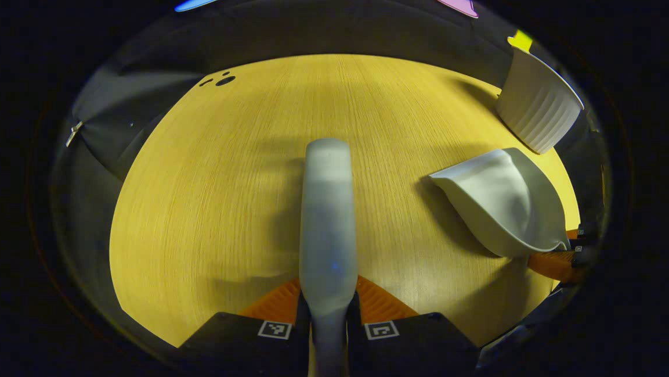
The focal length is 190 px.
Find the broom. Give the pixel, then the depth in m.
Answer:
(326, 212), 0.121 m

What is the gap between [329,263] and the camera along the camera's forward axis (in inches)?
4.12

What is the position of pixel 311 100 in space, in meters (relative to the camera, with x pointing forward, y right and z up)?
(0.255, -0.033, 0.155)

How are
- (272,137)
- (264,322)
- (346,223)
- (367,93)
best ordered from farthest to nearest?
(367,93) > (272,137) > (346,223) > (264,322)

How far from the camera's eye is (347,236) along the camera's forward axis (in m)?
0.117

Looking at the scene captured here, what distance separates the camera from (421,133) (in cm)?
22.1

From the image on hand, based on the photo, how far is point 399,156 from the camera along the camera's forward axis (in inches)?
7.84

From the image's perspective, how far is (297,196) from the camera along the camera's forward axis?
0.176 m

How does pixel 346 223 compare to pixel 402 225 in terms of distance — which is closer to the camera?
pixel 346 223

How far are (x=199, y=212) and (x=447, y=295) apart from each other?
0.270m

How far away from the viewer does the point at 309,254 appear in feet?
0.355

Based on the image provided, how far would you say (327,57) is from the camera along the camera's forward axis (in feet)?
1.205

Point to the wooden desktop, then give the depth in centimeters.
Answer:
(210, 194), 17.2 centimeters

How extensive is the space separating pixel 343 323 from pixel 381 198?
0.125 m

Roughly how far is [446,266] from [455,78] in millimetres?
557

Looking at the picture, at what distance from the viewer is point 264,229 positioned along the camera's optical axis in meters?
0.157

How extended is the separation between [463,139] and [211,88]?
528 millimetres

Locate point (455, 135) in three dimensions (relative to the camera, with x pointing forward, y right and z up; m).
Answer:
(0.224, 0.181, 0.091)
